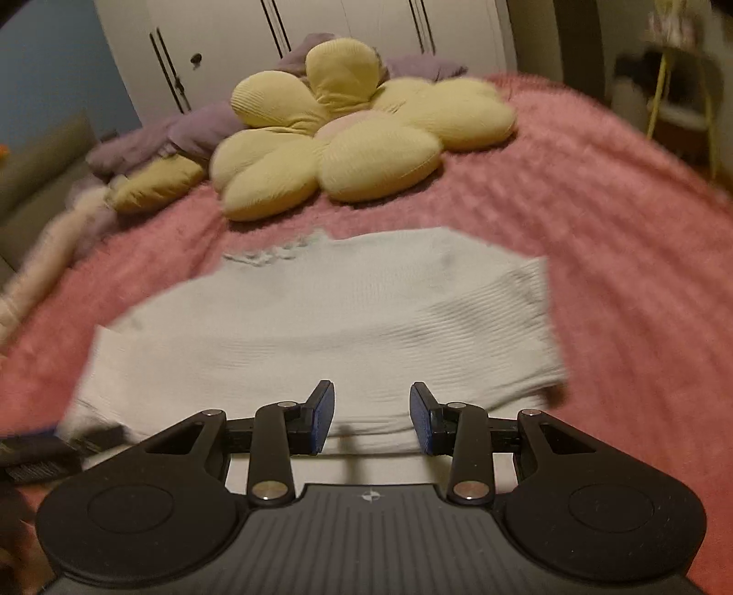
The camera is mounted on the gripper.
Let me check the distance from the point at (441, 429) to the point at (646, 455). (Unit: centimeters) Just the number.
13
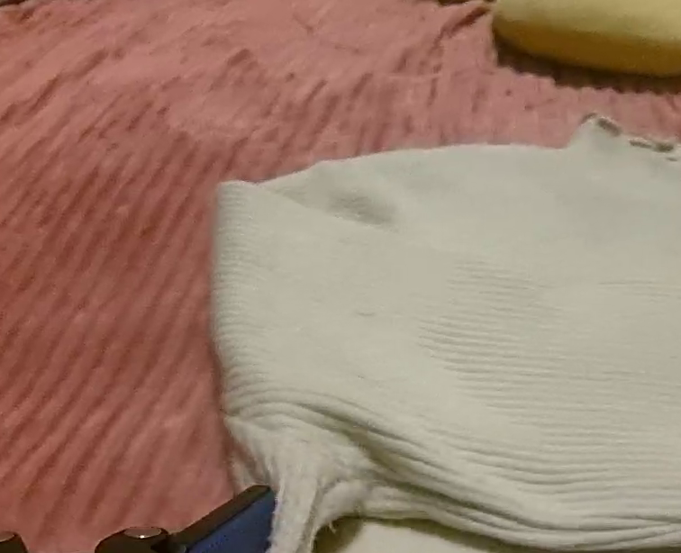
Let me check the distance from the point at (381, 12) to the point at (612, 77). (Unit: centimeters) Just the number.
20
